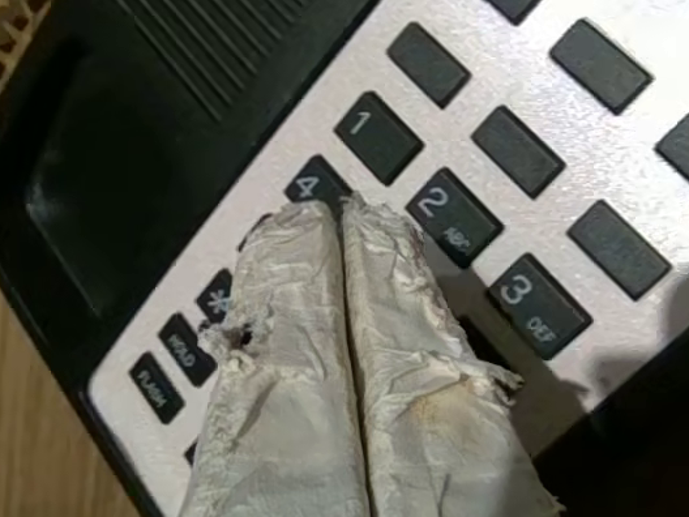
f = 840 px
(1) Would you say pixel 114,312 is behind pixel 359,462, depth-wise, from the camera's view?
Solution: Yep
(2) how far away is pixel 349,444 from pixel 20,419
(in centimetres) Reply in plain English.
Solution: The vector from pixel 20,419 to pixel 349,444 has a length of 19.0 centimeters.
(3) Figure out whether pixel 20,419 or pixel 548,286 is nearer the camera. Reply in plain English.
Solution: For pixel 548,286 versus pixel 20,419, closer to the camera is pixel 548,286.
